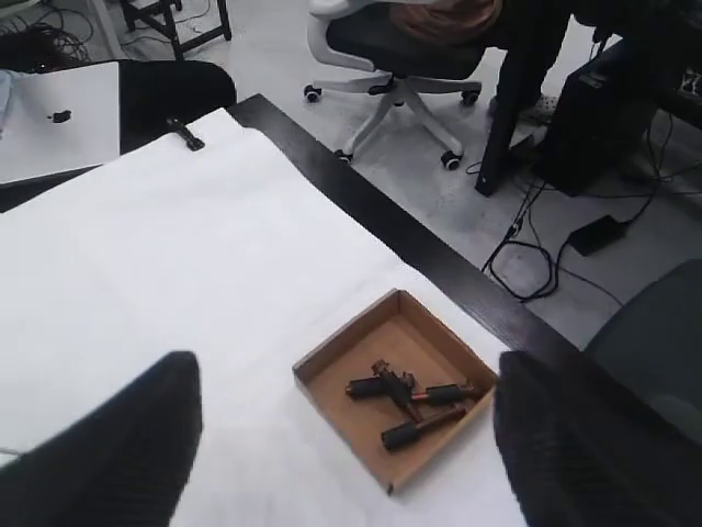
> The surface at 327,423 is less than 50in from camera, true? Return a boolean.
True
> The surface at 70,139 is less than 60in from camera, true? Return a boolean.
True
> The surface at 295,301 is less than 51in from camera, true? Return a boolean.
True
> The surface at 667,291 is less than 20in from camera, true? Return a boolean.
False
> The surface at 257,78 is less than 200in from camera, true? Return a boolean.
True
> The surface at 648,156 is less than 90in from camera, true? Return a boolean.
True
